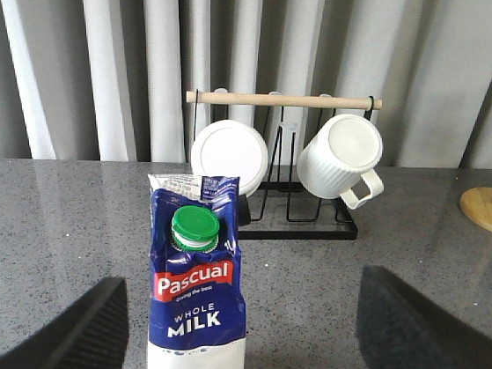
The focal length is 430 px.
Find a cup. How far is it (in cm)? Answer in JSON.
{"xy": [340, 158], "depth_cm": 49.1}
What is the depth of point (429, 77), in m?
0.710
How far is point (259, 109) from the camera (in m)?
0.708
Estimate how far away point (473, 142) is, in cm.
78.1
